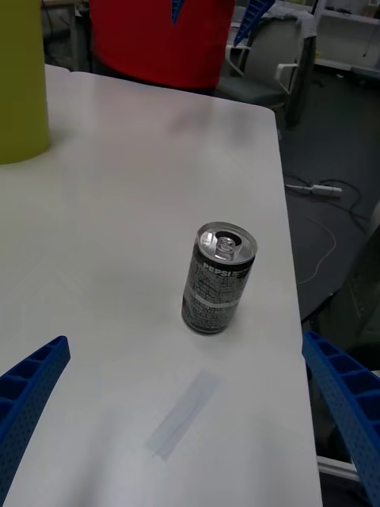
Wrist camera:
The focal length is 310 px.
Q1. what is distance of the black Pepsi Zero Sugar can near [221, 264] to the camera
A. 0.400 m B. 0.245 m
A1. B

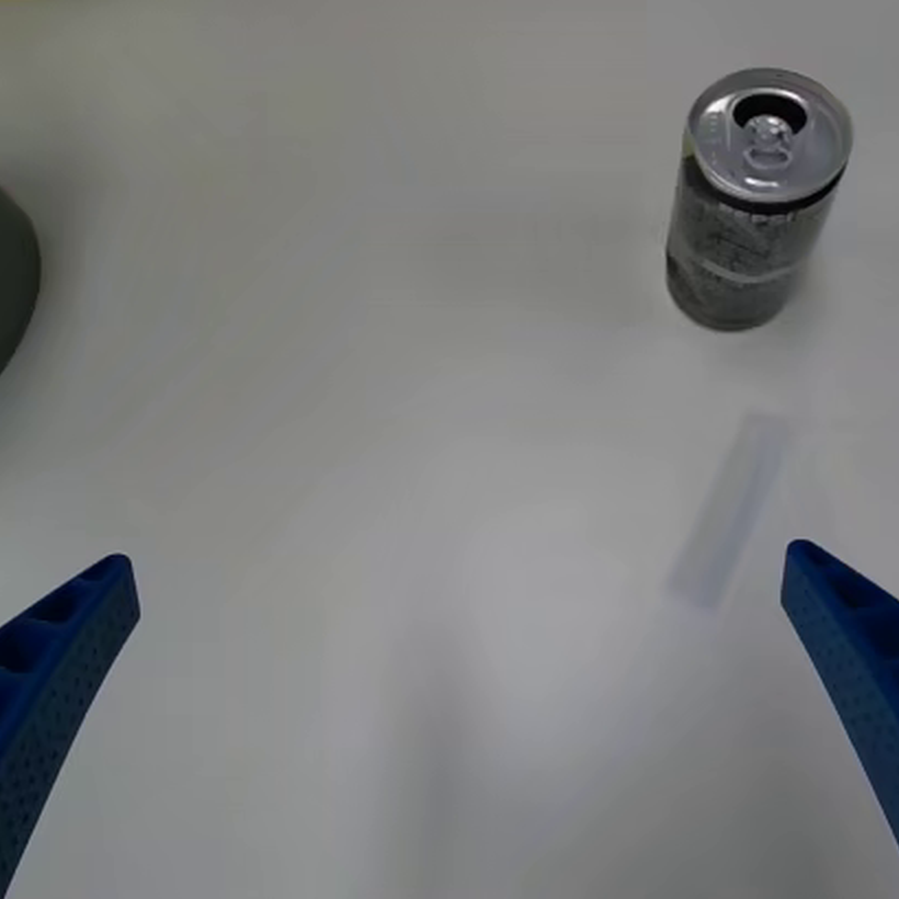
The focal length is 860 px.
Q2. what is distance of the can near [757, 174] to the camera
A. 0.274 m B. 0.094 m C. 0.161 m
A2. A

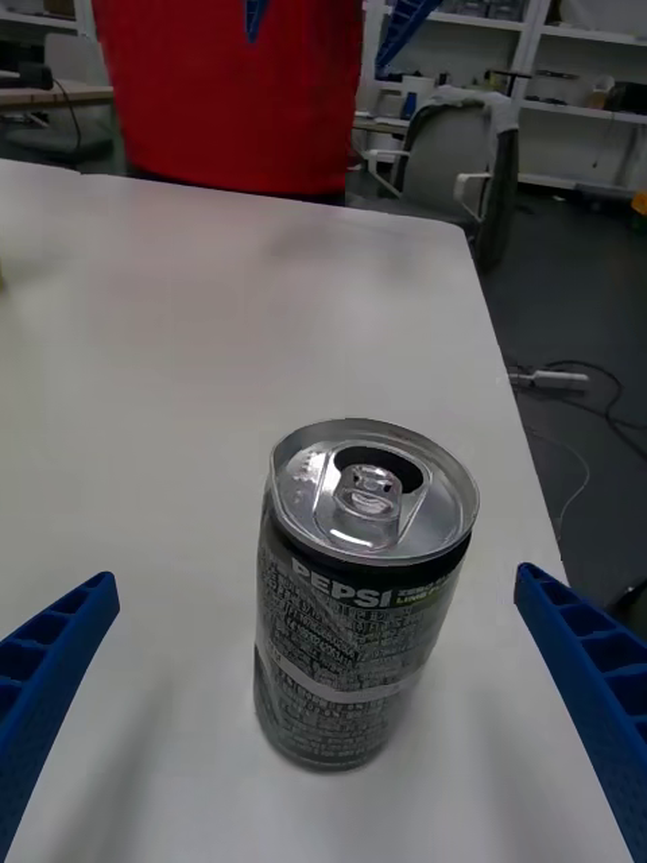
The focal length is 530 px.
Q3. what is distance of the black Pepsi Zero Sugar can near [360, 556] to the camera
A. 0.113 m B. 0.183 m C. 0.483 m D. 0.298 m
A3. A

